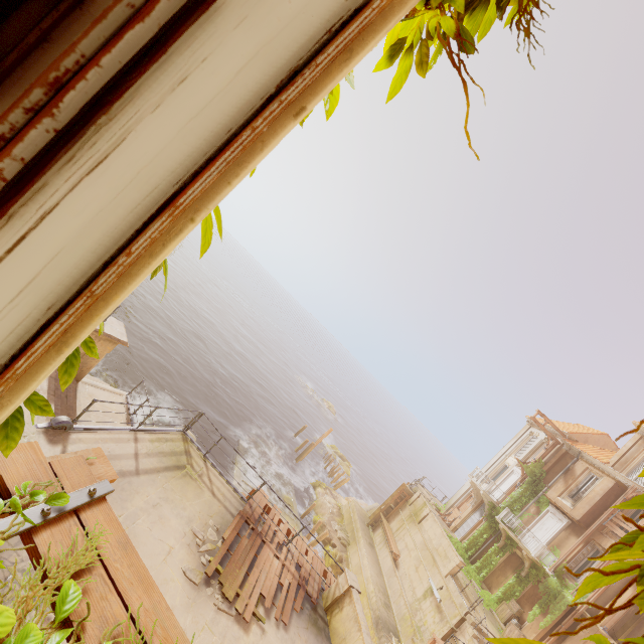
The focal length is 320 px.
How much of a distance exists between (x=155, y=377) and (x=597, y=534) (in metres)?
35.2

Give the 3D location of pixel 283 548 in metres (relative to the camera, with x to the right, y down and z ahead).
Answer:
(-1.30, 7.60, 10.79)

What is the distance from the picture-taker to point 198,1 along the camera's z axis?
15.7 inches

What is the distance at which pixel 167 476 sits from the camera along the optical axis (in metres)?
9.48

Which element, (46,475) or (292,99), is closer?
(292,99)

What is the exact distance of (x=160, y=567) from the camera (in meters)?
7.21

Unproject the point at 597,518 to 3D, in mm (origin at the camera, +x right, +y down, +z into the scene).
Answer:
(18763, 13412, 21953)

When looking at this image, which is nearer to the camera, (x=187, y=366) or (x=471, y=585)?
(x=471, y=585)

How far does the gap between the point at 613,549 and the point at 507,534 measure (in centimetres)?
3070

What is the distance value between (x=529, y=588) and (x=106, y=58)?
31.7 m

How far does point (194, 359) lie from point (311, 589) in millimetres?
32522

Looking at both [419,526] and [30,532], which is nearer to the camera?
[30,532]

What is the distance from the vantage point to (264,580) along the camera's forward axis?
9.08m

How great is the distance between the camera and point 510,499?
2653 centimetres

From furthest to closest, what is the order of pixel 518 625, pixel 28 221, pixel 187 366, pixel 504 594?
pixel 187 366 → pixel 504 594 → pixel 518 625 → pixel 28 221

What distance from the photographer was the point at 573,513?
2266 cm

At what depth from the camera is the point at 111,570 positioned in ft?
6.03

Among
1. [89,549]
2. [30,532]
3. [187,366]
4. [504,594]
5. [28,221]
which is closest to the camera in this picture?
[28,221]

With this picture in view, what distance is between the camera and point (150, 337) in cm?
3434

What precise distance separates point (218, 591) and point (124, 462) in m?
4.03

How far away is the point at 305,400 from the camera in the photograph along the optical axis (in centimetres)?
6644

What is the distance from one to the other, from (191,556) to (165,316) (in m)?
39.2

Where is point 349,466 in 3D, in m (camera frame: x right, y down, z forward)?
(4.32, 22.53, 50.25)
